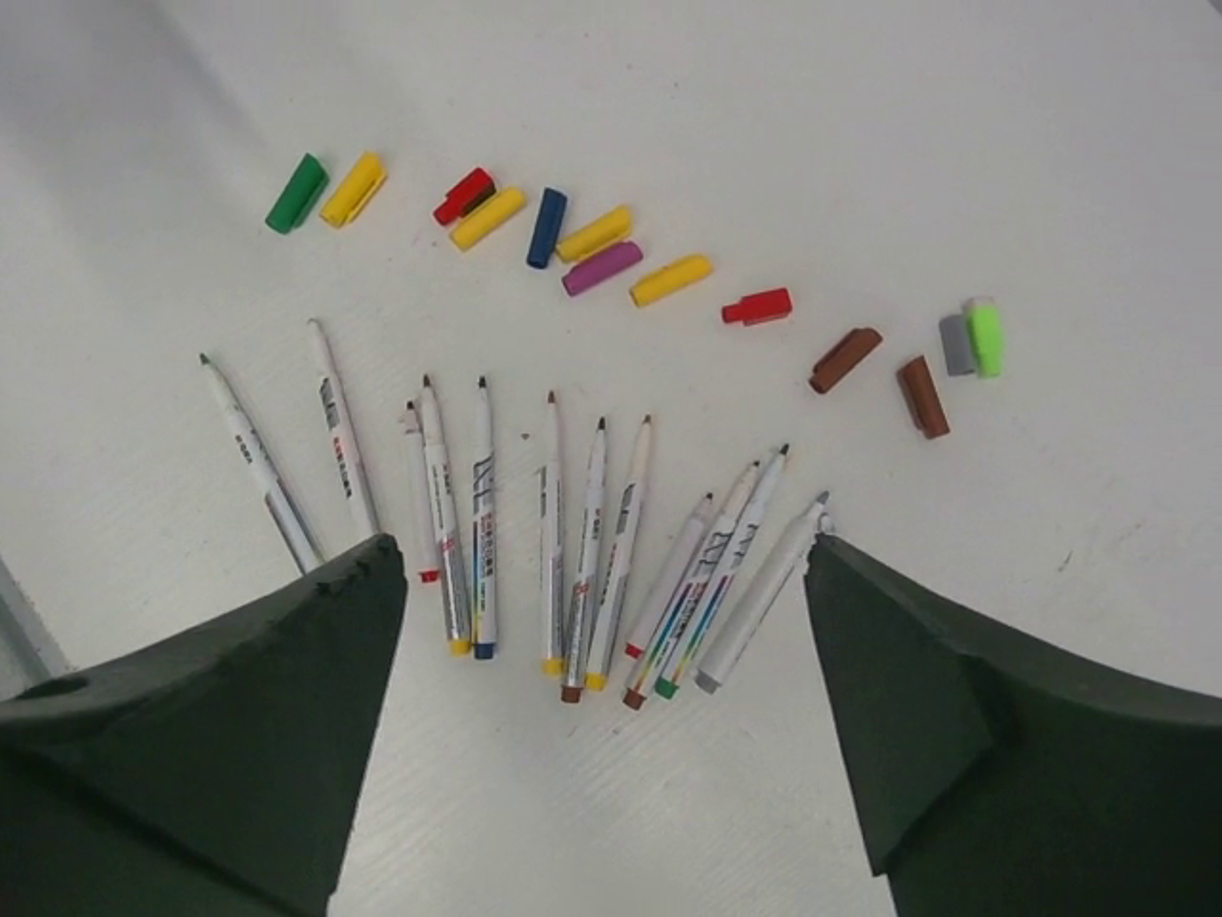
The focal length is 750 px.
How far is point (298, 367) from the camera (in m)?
0.37
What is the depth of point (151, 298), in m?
0.37
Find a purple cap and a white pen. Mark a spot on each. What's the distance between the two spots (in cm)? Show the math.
Purple cap: pixel (617, 256), depth ≈ 37.2 cm
White pen: pixel (722, 654), depth ≈ 34.2 cm
Offset in the image plane ≈ 19.7 cm
Depth offset = 37.2 - 34.2 = 3.0 cm
Total distance = sqrt(offset in the image plane^2 + depth offset^2) = sqrt(19.7^2 + 3.0^2) = 19.9 cm
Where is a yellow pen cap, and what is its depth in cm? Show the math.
Pixel: (506, 201)
Edge pixels: (455, 242), (520, 191)
Span in the image = sqrt((520 - 455)^2 + (242 - 191)^2) = 83 px
True span ≈ 4.2 cm
Depth = focal length * true span / span in the image = 750 * 4.2 / 83 = 38.0 cm
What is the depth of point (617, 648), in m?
0.35
